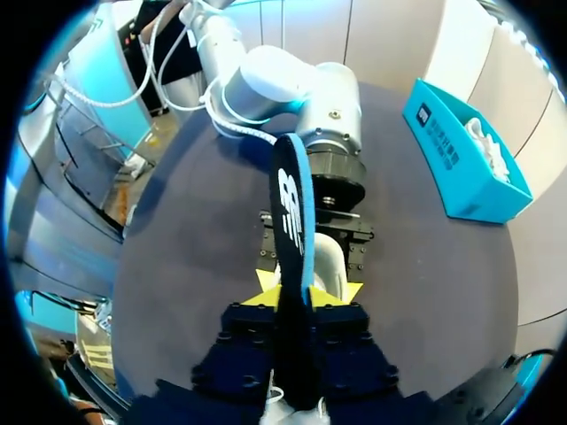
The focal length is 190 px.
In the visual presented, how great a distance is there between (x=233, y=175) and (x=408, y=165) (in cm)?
36.2

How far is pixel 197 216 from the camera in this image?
280 millimetres

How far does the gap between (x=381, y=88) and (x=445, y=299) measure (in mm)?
726

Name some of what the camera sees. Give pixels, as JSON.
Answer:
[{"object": "insole", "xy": [291, 204]}]

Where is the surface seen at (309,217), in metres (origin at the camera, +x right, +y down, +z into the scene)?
(0.007, 0.000, 0.100)

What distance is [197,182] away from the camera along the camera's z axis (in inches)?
12.27

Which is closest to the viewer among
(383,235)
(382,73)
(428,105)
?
(383,235)

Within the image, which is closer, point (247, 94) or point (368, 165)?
point (247, 94)

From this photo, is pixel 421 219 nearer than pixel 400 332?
No

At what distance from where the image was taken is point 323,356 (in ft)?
0.189

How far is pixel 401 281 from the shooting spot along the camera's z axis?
0.771ft

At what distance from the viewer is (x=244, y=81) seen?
0.608 feet

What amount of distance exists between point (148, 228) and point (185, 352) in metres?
0.226

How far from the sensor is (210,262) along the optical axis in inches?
9.70

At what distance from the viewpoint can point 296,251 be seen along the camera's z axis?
0.111m

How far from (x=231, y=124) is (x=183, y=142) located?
212mm

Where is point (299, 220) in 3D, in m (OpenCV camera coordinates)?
(0.002, 0.001, 0.106)

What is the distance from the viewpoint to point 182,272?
237mm
